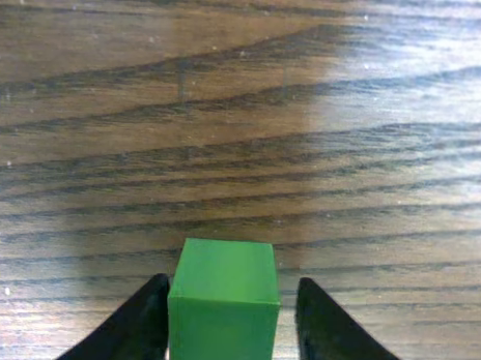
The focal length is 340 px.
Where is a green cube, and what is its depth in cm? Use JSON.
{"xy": [225, 294], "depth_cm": 7.9}
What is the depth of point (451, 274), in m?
0.104
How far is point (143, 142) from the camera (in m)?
0.091
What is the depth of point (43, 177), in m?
0.095
